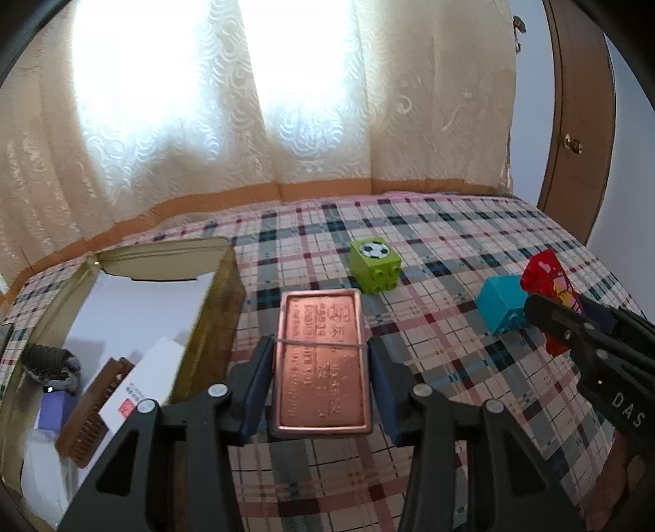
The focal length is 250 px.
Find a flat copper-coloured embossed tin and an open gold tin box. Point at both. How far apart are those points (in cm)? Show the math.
Flat copper-coloured embossed tin: pixel (320, 362), depth ≈ 10.4 cm
Open gold tin box: pixel (213, 311), depth ≈ 14.5 cm
Offset in the image plane ≈ 6.9 cm
Depth offset = 14.5 − 10.4 = 4.1 cm
Straight-line distance = √(offset in the image plane² + depth offset²) = √(6.9² + 4.1²) = 8.0 cm
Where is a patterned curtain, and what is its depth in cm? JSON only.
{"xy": [245, 123], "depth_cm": 26.6}
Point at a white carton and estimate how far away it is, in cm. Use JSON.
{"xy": [139, 389], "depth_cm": 10.9}
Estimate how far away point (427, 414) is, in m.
0.07
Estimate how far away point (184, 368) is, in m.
0.10
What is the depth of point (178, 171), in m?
0.30
